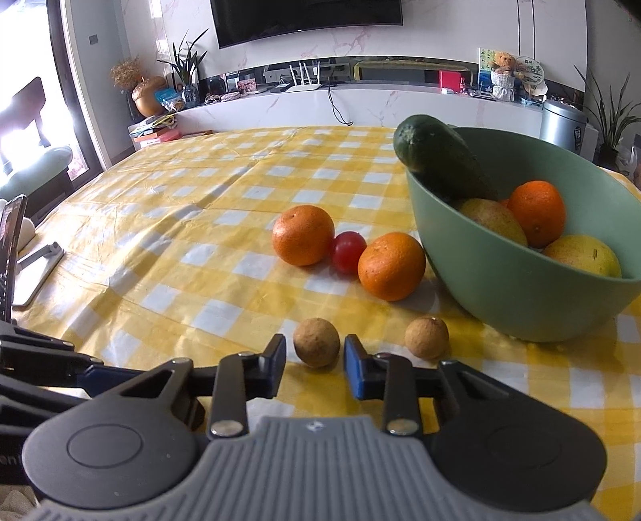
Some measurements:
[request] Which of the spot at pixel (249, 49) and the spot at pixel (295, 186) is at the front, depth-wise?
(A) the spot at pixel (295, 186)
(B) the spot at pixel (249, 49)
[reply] (A)
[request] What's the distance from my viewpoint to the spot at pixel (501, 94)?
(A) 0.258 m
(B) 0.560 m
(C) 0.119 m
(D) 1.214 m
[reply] (D)
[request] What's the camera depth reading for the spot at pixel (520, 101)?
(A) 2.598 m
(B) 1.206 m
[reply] (B)
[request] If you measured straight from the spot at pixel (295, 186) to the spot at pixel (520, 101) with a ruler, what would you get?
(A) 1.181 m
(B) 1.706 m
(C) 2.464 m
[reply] (B)
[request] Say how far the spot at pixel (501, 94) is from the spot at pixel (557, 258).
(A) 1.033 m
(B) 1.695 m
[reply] (B)
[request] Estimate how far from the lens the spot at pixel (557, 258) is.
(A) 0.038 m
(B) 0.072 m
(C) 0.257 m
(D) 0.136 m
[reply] (D)
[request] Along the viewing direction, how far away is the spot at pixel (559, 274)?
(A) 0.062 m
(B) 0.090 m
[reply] (B)
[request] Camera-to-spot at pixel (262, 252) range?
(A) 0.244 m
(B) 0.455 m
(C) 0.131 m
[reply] (A)
